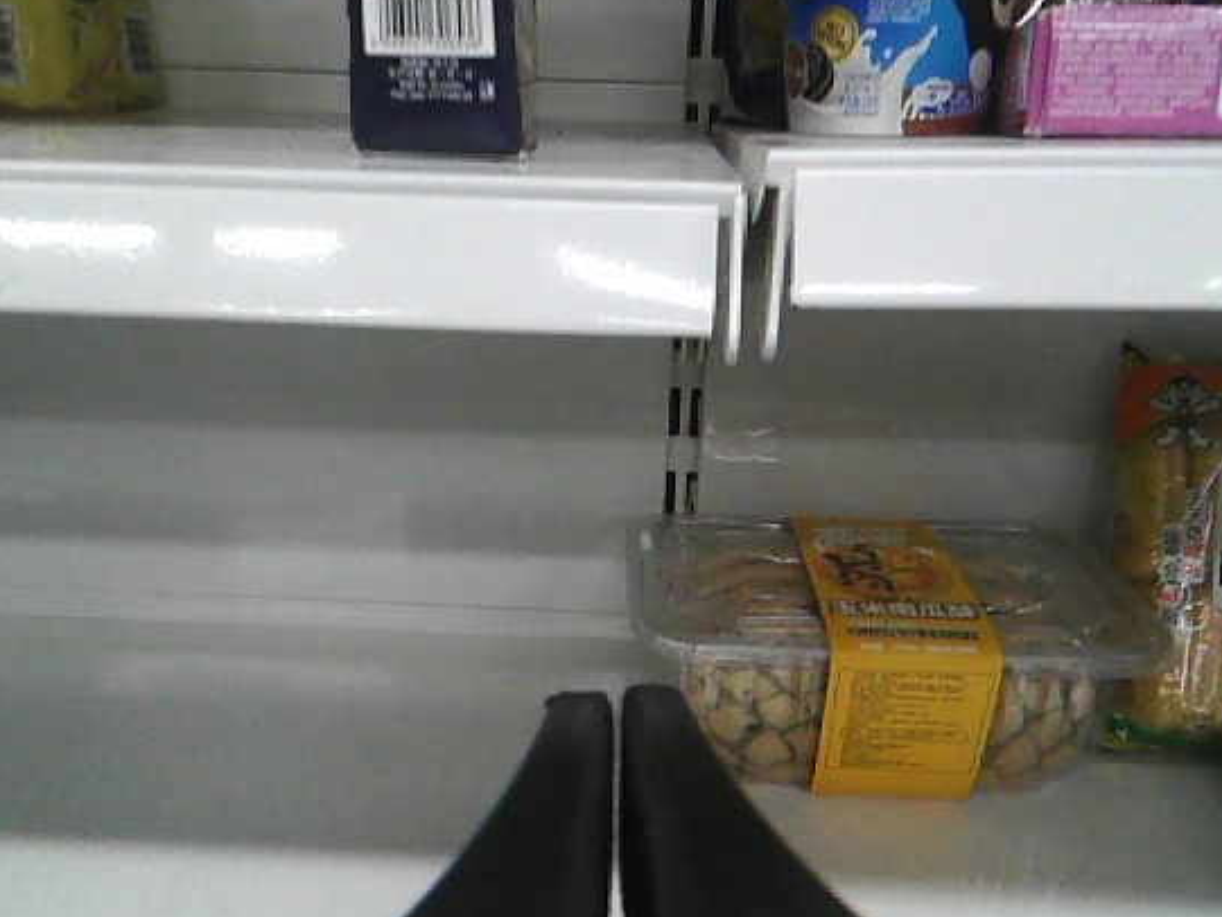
Operator: Estimate the yellow label's real width, not how big it looks in the image. I need it in millimeters. A rough figure will do. Leave out the unit.
Robot: 73
Operator: What's the camera depth reading for the yellow label in millimeters? A rough figure will do. Leave out the unit.
Robot: 483
